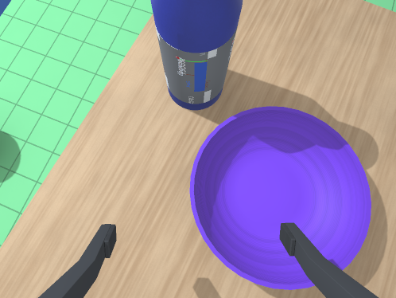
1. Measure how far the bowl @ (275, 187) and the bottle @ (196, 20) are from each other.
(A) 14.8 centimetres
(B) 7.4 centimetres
(A) 14.8 centimetres
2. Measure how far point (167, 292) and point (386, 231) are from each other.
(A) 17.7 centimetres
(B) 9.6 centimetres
(A) 17.7 centimetres
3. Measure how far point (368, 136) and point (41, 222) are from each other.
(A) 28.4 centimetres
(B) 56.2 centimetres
(A) 28.4 centimetres
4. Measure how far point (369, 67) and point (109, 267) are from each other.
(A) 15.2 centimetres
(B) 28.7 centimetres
(B) 28.7 centimetres
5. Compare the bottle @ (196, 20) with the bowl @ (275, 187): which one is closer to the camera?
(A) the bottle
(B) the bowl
(A) the bottle
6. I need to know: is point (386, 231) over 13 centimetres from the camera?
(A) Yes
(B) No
(A) Yes
